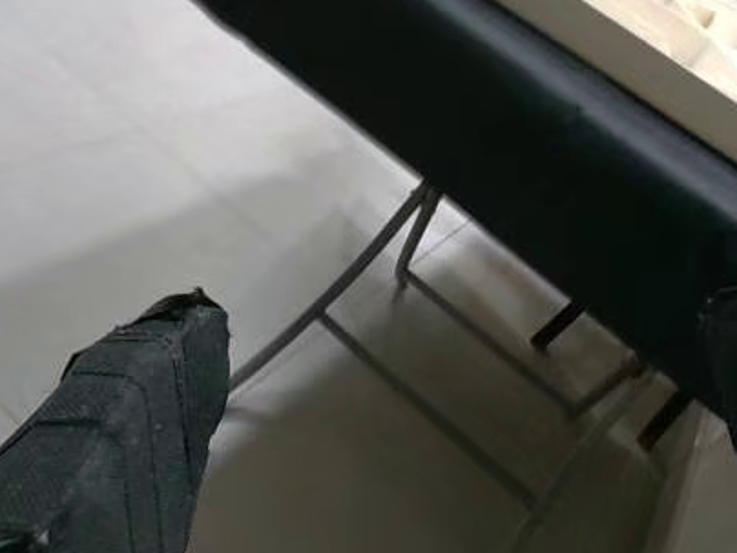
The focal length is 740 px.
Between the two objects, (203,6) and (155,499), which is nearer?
(155,499)

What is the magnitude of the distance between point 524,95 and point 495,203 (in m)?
0.07

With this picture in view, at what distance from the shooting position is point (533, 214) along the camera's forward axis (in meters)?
0.45

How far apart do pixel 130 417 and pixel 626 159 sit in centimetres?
39.5

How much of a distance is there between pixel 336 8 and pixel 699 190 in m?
0.25

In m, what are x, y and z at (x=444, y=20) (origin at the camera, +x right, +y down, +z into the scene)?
(0.047, -0.160, 0.453)

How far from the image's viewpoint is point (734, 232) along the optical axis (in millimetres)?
407

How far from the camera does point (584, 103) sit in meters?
0.44

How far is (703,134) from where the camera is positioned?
1.592 feet

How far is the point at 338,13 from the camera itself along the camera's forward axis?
1.559 ft

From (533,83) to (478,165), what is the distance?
0.196 feet

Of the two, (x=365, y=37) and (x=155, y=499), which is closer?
(x=155, y=499)

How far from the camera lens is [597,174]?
424mm

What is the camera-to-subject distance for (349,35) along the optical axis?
476 millimetres

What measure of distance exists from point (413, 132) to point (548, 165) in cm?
9.1

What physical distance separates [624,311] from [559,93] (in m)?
0.14

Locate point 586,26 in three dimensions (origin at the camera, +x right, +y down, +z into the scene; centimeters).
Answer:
(14.9, -17.1, 49.0)

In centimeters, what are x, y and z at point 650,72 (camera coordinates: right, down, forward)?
(19.1, -13.8, 48.5)

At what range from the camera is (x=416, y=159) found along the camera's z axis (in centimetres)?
47.6

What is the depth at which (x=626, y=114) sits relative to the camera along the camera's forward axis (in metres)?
0.47

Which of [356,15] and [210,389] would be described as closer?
[210,389]
